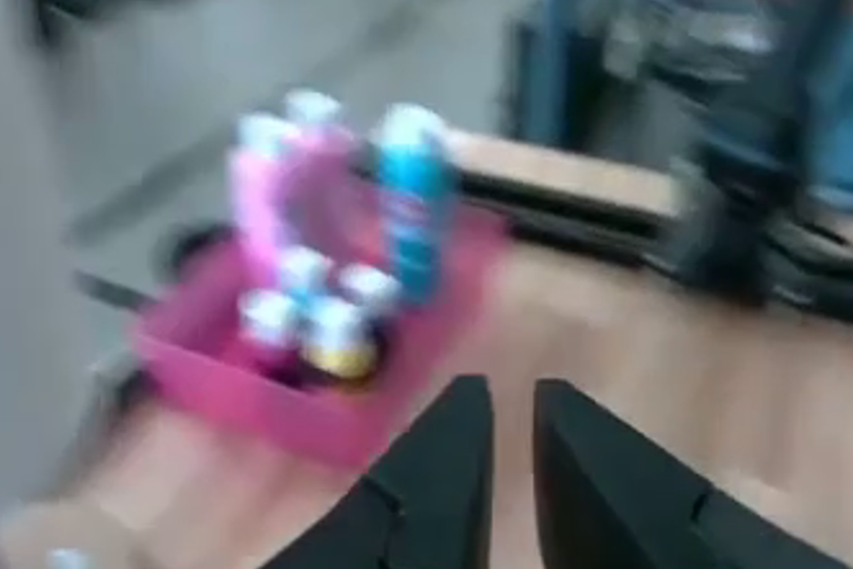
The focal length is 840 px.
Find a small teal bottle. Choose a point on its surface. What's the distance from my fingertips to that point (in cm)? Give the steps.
Where the fingertips would meet: pixel (512, 430), depth: about 11.0 cm
Small teal bottle: pixel (416, 166), depth: about 62.1 cm
Ahead = object depth - fingertip depth = 62.1 - 11.0 = 51.1 cm
Right of the fingertips: about -2.4 cm
Down from the fingertips: about -10.7 cm
Total distance = sqrt(ahead^2 + right^2 + down^2) = sqrt(51.1^2 + (-2.4)^2 + (-10.7)^2) = 52.3 cm
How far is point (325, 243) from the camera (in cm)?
65.4
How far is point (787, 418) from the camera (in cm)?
60.2
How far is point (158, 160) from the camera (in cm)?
282.3
